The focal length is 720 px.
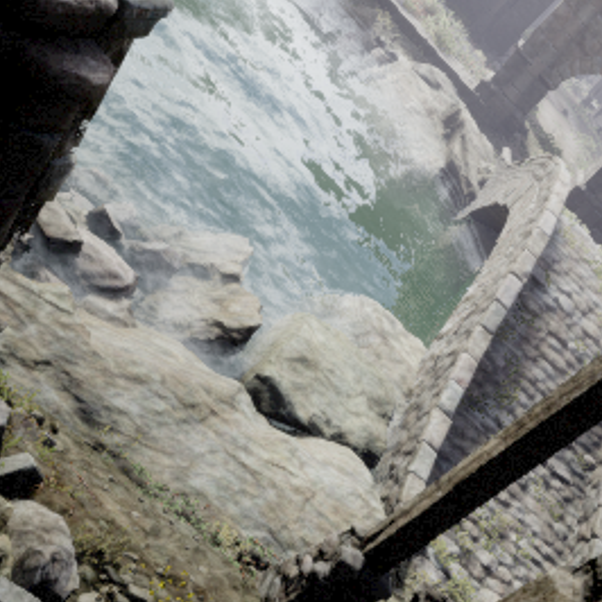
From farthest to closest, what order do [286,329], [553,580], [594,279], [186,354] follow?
[594,279] > [286,329] > [186,354] > [553,580]

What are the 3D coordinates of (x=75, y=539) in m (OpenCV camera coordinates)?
(-1.59, 1.75, 5.42)

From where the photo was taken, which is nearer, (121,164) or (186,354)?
(186,354)

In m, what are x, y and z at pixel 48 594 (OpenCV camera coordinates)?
(-1.57, 1.88, 4.74)

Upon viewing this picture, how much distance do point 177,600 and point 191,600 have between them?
5.7 inches

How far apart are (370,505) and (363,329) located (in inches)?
195

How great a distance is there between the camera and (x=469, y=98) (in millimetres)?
29018

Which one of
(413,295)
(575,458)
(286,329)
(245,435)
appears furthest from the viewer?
(413,295)

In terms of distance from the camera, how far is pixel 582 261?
51.8ft

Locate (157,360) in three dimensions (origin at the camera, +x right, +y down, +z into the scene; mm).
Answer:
(-1568, 738, 8687)

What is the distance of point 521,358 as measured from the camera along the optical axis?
13.4 metres

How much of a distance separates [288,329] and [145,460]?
4346mm

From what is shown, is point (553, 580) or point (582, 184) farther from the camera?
point (582, 184)

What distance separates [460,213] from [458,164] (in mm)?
1631

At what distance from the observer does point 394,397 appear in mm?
12561

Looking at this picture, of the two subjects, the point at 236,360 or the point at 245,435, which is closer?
the point at 245,435

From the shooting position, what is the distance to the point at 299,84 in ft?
77.2

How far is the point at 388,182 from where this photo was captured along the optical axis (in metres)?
22.3

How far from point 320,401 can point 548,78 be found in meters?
22.8

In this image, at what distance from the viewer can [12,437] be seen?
5948 mm

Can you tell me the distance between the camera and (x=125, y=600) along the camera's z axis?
17.3ft

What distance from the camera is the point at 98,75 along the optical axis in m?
4.38

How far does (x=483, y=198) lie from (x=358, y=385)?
40.0ft
